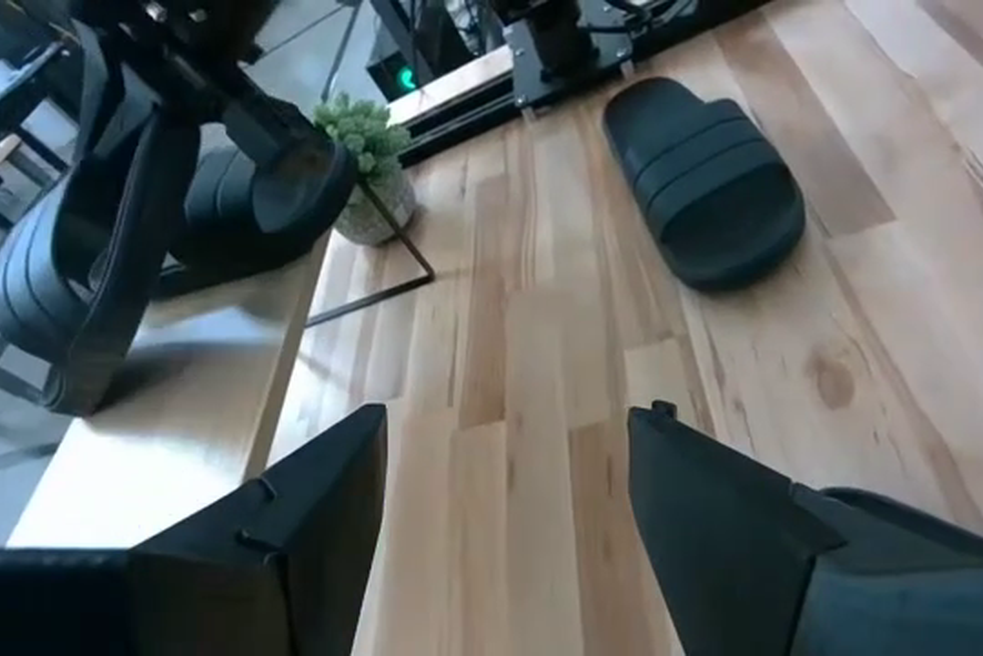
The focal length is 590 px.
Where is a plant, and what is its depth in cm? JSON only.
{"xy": [355, 119], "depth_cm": 57.2}
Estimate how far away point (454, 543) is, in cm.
39.0
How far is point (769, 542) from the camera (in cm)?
6.4
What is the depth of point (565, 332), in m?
0.449
